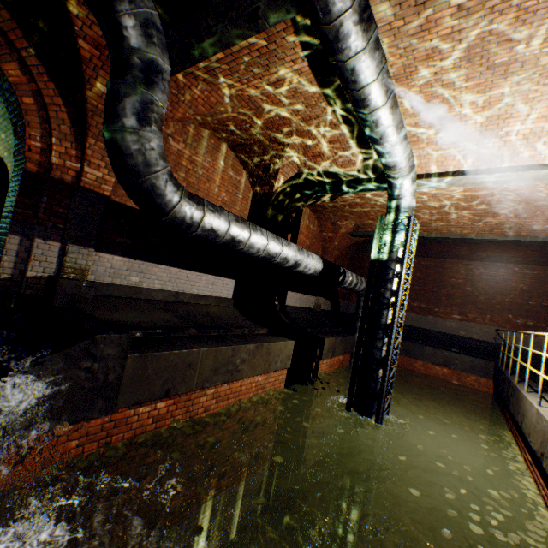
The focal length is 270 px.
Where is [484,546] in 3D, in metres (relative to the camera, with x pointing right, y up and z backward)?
(5.36, -6.95, -6.98)

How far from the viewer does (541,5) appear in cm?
297

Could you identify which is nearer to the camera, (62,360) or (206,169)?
(62,360)

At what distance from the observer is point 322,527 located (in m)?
7.32

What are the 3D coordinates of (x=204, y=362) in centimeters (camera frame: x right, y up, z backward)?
(-116, -148, -457)

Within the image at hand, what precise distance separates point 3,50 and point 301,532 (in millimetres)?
11186

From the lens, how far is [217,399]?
5.02 metres

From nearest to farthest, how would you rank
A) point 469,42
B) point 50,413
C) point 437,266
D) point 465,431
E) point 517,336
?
1. point 50,413
2. point 469,42
3. point 465,431
4. point 517,336
5. point 437,266

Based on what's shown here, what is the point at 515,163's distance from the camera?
533 centimetres

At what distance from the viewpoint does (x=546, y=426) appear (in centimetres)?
417

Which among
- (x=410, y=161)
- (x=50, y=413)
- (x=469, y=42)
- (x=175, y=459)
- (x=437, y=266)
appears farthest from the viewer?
(x=437, y=266)

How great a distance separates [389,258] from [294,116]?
3680mm

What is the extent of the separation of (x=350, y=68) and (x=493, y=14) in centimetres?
163

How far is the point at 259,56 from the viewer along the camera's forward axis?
4.09m

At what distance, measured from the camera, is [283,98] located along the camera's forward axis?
5.19m

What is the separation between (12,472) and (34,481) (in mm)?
283

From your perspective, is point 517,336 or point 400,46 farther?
point 517,336

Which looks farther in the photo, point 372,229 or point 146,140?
point 372,229

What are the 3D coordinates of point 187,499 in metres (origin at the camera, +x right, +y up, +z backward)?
(-1.49, -3.88, -4.71)

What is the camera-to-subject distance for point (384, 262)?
6312mm

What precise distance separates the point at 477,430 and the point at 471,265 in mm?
7405

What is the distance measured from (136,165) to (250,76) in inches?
114

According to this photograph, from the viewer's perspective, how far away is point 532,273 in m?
12.4
